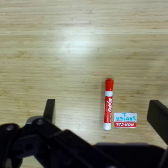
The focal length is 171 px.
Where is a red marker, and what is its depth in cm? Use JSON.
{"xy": [108, 109], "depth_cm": 38.9}
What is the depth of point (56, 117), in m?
0.435
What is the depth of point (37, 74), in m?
0.421
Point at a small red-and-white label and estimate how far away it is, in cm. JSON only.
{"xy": [125, 120], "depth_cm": 40.7}
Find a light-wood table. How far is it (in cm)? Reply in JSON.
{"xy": [14, 58], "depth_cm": 42.4}
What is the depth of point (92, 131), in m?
0.427
